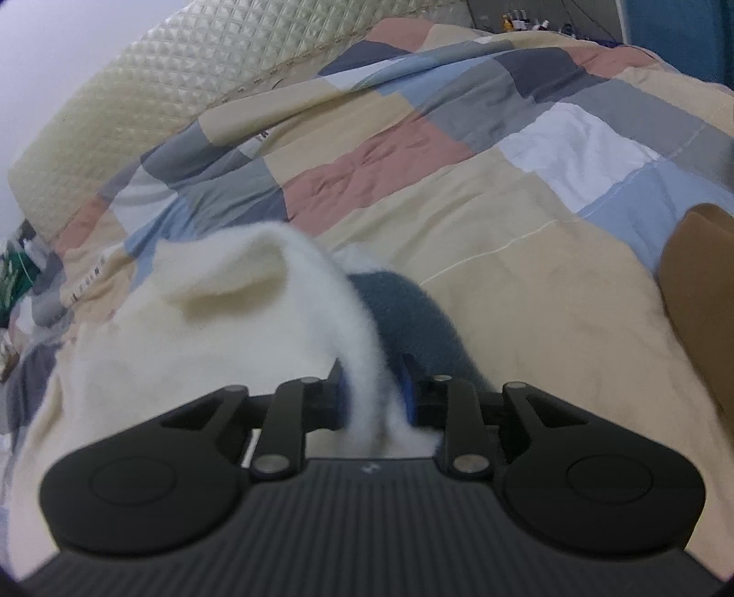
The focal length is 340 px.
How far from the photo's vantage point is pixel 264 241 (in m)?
0.185

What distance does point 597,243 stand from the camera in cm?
19.9

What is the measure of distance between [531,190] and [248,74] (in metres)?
0.970

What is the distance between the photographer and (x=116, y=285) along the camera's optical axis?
52.9 cm

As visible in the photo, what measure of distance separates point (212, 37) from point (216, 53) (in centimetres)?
5.6

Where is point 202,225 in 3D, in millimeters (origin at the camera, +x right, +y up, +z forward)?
(-280, 97, 506)

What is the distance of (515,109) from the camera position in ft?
1.378

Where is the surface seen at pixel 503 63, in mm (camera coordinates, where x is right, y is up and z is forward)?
(216, 367, 450)

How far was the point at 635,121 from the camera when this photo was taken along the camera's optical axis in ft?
0.978

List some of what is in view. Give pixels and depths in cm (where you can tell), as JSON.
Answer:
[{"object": "white fleece", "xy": [206, 331]}, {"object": "patchwork quilt", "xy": [458, 152], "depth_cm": 38.8}, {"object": "cream quilted headboard", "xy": [137, 82], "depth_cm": 73.8}]

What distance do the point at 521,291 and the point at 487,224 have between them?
2.83 inches

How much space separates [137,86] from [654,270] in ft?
4.085

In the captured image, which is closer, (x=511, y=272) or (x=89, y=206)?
(x=511, y=272)

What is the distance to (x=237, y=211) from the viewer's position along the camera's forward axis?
47.9 cm

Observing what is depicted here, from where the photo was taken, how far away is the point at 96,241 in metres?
0.618

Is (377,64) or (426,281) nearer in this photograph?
(426,281)

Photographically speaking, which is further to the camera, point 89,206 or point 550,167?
point 89,206

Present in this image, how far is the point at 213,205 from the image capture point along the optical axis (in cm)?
50.7
